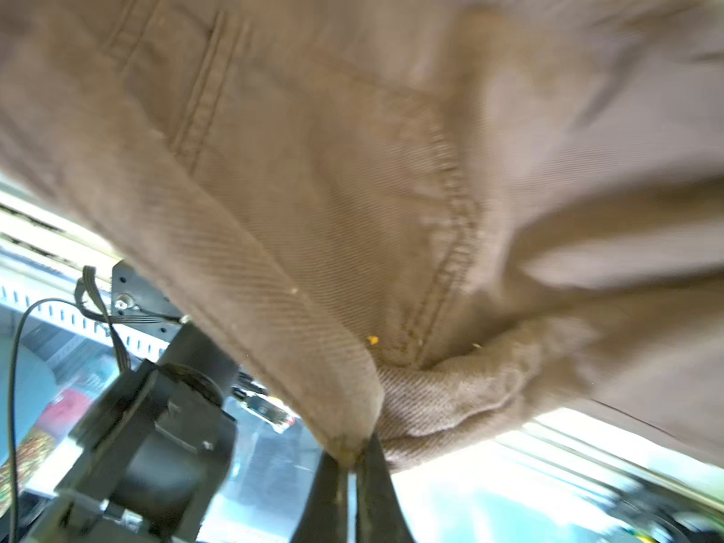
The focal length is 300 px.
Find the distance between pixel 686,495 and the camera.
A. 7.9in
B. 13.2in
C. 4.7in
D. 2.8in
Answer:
B.
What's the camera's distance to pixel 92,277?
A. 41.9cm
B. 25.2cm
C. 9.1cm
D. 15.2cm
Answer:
B.
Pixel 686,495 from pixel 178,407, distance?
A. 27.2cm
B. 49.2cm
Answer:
B.
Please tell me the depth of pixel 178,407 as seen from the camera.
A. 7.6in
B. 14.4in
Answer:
A.
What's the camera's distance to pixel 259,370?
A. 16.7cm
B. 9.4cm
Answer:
B.
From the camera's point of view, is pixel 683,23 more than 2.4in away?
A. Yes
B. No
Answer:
A.
